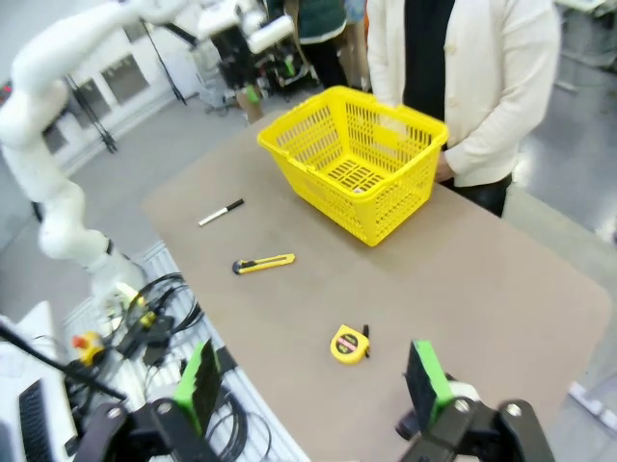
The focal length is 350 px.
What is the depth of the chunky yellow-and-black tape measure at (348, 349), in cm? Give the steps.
Physical span: about 6.1 cm
Edge pixels: (344, 364), (355, 330)
Span in pixels = sqrt((355 - 344)^2 + (364 - 330)^2) = 36 px
Depth = focal length * physical span / span in pixels = 350 * 6.1 / 36 = 59.3 cm
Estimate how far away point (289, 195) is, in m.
0.89
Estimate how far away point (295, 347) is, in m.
0.62
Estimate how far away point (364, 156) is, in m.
0.87
